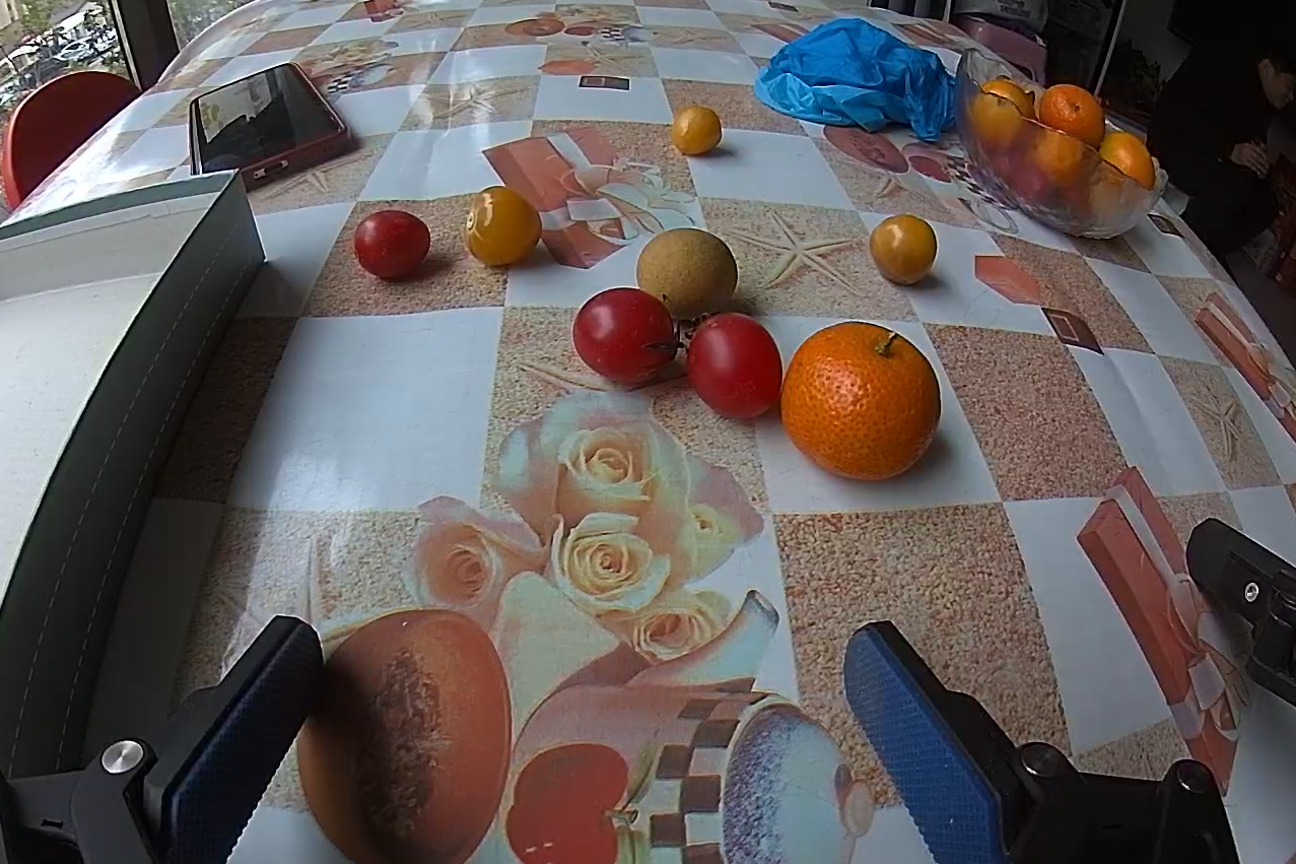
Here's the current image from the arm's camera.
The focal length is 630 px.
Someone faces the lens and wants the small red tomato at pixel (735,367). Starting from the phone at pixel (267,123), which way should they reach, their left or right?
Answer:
left
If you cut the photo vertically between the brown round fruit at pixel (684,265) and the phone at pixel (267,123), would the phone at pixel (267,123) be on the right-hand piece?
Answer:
no
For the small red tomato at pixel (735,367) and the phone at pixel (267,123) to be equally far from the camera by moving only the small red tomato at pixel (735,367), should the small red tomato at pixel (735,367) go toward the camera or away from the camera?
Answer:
away from the camera
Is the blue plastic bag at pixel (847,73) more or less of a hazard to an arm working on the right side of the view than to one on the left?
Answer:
more
